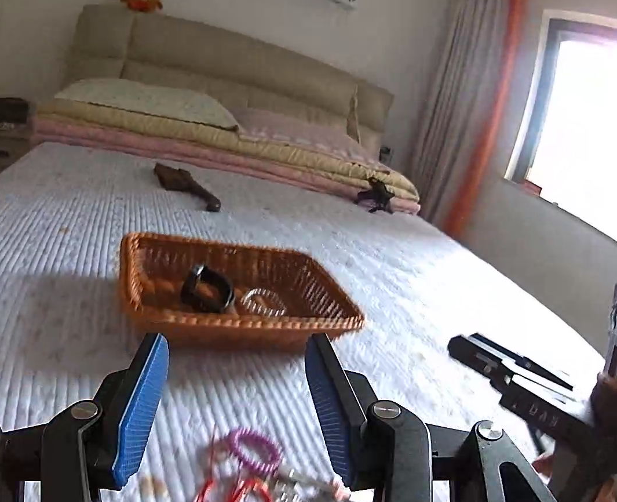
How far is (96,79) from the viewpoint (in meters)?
1.089

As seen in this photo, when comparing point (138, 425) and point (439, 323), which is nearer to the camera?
point (138, 425)

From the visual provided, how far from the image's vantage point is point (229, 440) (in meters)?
0.261

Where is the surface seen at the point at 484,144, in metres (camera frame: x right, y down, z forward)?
(1.146, -0.653, 2.019)

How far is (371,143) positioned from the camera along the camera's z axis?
7.122 ft

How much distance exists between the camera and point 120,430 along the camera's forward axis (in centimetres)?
6.4

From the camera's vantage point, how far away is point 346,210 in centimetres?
133.8

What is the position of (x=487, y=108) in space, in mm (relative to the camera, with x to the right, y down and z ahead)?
(1198, -890, 1978)

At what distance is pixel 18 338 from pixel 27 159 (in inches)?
28.21

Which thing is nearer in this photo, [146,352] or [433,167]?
[146,352]

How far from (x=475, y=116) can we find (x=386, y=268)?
70.03 inches

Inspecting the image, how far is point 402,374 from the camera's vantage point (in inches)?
18.34

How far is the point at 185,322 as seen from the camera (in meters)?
0.309

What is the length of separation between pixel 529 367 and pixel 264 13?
6.828 feet

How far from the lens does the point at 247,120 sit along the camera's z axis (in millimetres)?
1359

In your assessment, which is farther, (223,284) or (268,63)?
(268,63)

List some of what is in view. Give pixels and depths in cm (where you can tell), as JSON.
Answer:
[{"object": "window", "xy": [607, 139]}, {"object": "clear bead bracelet", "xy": [263, 301]}, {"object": "brown wooden brush", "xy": [185, 184], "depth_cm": 87.8}, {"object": "orange wicker basket", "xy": [189, 322], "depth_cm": 31.1}, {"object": "black watch", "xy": [207, 288], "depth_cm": 42.2}, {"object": "purple coil band", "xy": [254, 450]}]

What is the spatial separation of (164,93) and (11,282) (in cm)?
111.6
